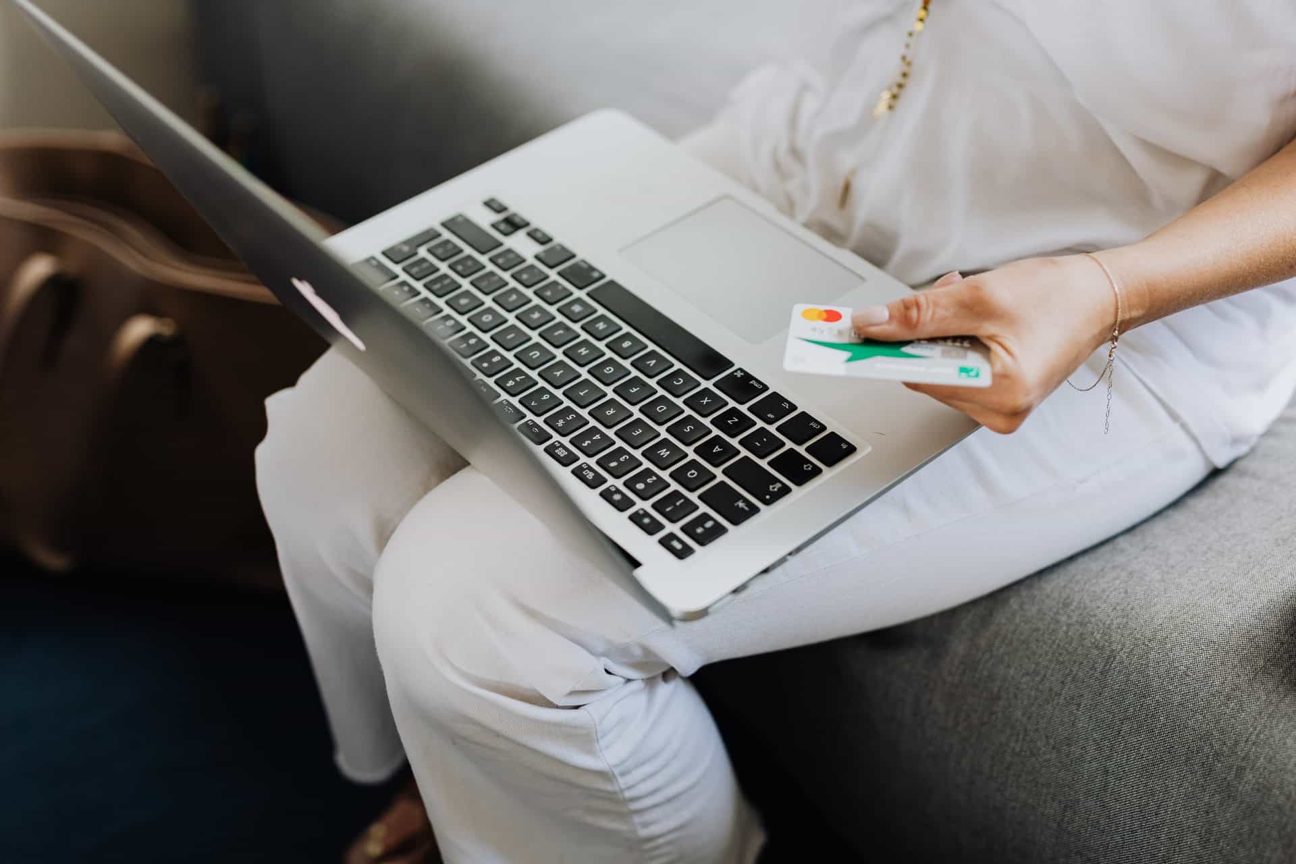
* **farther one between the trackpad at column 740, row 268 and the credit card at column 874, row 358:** trackpad
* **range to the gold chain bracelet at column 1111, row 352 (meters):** 0.789
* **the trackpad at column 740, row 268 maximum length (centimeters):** 11.1
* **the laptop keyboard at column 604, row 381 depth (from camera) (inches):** 31.8
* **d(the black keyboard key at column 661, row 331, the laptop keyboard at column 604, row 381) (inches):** 1.6
